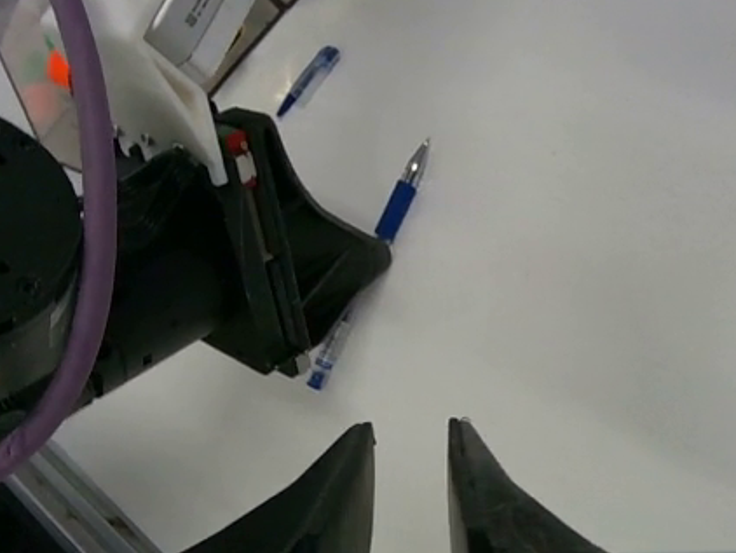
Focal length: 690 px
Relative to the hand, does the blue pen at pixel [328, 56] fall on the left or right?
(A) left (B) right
(A)
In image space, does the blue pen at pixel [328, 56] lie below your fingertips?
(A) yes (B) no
(B)
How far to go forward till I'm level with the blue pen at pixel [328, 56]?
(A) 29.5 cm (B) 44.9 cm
(A)
